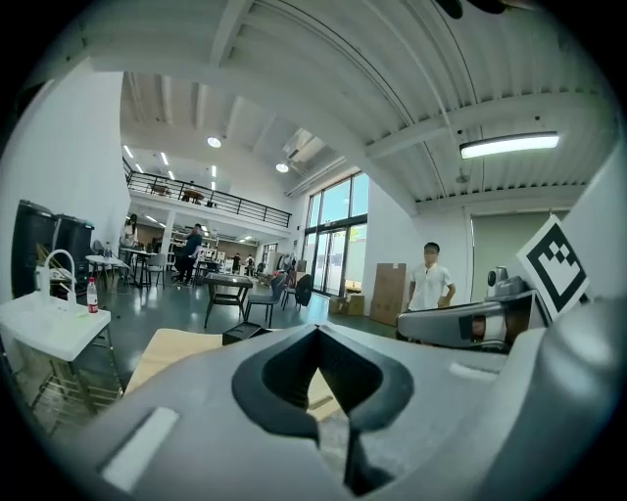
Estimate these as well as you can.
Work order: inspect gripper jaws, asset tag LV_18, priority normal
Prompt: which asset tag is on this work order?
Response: LV_18

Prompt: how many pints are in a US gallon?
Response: There are 8 US pints in a US gallon.

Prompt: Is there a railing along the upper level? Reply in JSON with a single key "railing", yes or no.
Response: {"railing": "yes"}

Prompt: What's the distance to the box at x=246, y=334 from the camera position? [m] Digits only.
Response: 0.75

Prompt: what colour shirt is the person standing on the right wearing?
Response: The shirt is white.

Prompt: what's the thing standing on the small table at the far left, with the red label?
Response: A bottle

